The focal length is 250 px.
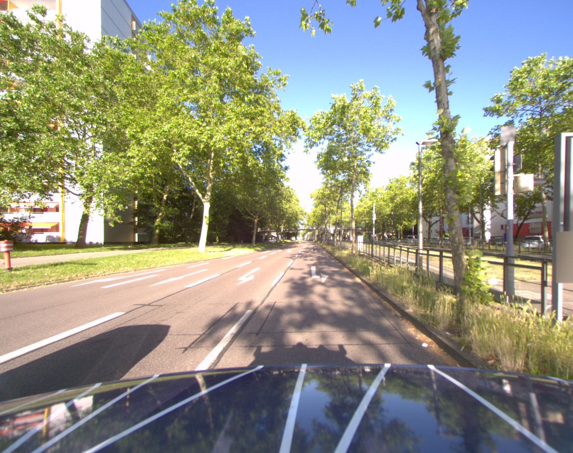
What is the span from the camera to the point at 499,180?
5.43 meters

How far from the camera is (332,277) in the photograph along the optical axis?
33.0 feet

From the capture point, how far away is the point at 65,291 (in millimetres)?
9135

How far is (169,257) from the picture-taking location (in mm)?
18794

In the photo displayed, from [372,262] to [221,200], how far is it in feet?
142

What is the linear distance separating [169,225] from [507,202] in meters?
38.4

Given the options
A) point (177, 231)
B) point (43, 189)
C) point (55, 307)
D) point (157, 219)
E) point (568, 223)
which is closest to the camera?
point (568, 223)

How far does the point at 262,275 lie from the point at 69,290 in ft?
23.2

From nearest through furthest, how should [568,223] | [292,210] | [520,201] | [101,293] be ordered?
[568,223] < [520,201] < [101,293] < [292,210]

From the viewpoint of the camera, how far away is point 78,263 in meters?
13.7

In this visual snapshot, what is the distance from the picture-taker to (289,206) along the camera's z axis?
50554mm

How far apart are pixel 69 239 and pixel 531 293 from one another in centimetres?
4801

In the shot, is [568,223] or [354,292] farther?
[354,292]

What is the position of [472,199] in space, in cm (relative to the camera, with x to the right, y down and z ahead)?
(316, -47, 400)

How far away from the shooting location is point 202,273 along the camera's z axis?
13097 millimetres

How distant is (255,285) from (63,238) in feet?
132

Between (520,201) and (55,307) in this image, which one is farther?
(55,307)

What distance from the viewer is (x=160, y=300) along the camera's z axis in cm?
747

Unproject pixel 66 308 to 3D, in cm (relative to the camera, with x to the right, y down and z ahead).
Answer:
(-591, 223, 699)

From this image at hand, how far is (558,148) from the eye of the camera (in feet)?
10.2

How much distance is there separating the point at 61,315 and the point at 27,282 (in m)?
5.62

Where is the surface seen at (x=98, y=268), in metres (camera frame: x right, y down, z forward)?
(-9.42, 2.15, 13.01)

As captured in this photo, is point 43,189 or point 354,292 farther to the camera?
point 43,189
